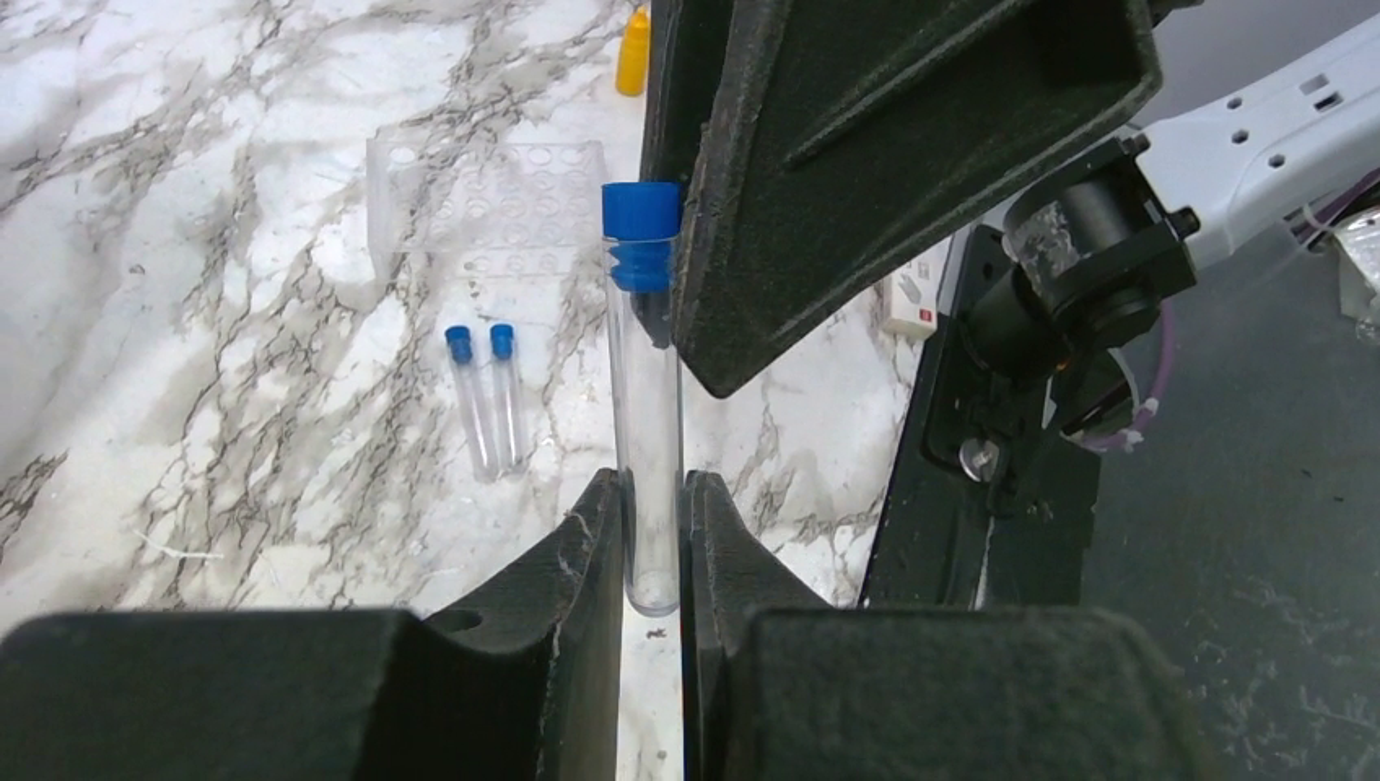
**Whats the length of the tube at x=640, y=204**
0.08 m

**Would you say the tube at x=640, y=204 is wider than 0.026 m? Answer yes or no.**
no

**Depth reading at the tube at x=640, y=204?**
0.11 m

